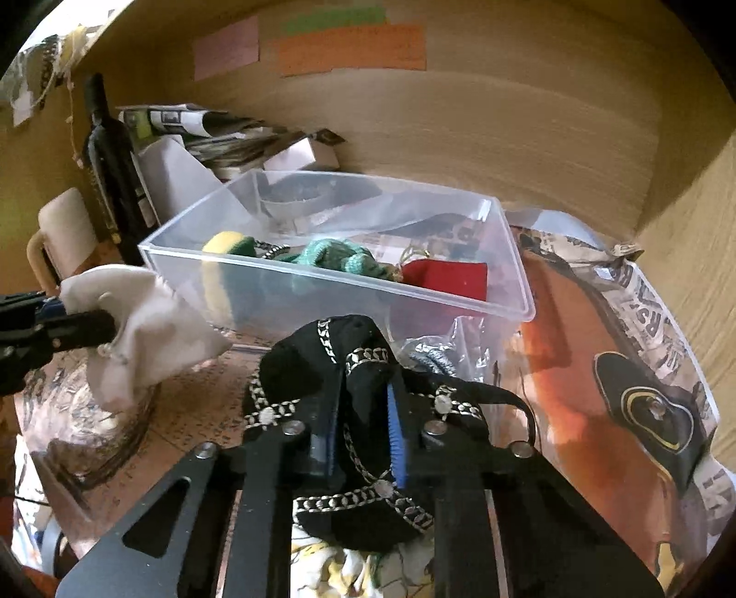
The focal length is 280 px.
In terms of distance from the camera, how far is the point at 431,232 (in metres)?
0.284

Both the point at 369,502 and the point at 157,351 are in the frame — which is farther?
the point at 157,351

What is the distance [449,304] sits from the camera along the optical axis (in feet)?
0.411

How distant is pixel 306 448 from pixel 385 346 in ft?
0.190

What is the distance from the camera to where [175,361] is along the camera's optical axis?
12.1cm

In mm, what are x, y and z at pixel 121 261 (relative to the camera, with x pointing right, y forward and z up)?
(-355, 305, 63)

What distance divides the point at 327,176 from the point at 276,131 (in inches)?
6.47

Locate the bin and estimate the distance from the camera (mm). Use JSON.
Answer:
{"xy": [514, 275], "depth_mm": 144}

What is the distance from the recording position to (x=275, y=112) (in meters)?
0.332

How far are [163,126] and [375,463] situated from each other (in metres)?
0.430

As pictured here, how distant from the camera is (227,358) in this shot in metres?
0.185

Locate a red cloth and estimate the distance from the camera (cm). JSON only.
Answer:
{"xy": [451, 280], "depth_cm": 20.2}

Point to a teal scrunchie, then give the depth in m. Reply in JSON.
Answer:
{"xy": [340, 259], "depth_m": 0.166}

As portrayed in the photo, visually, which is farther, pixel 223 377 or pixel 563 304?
pixel 563 304

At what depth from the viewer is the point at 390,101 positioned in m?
0.281

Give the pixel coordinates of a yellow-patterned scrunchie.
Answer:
(349, 571)

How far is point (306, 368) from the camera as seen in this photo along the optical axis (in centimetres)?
13.2

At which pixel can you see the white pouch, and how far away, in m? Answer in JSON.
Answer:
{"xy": [142, 317], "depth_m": 0.114}

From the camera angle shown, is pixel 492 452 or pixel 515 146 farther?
pixel 515 146

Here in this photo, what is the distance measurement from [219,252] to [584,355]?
0.939ft

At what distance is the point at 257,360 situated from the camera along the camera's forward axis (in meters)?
0.183

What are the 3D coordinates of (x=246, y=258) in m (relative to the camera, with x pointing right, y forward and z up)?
(-0.062, 0.145, 0.025)

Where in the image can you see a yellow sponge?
[226, 248]
